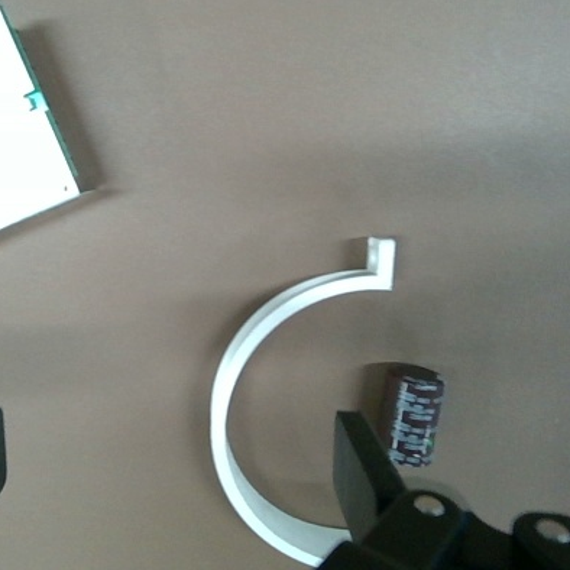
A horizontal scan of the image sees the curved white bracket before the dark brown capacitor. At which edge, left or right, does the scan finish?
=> right
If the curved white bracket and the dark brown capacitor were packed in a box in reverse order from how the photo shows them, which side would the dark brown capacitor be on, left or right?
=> left
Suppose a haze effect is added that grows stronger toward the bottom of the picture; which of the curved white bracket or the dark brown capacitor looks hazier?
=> the curved white bracket
